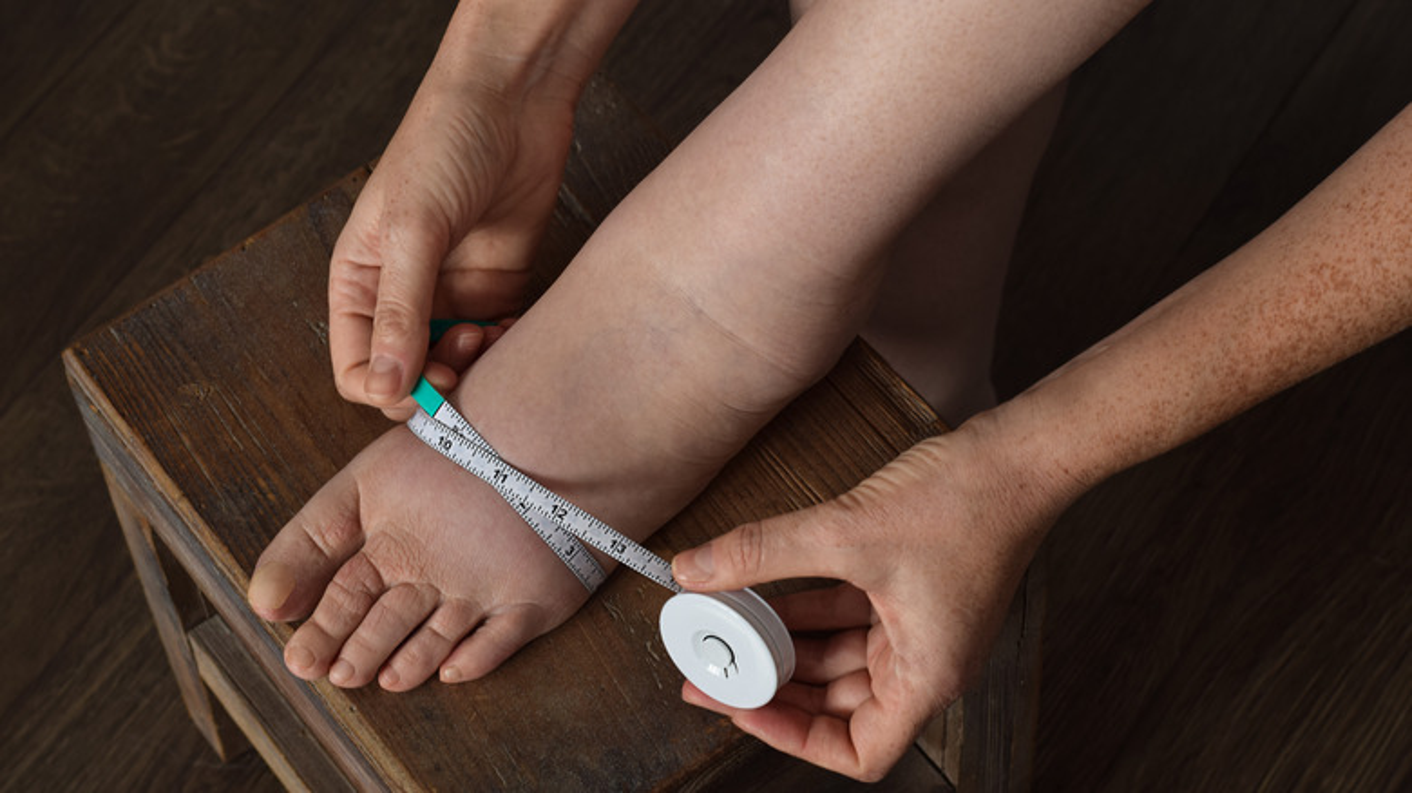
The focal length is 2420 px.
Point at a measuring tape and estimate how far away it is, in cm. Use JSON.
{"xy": [686, 621], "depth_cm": 90.5}
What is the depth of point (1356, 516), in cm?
135.1
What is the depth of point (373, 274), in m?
0.980
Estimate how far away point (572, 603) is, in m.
0.950
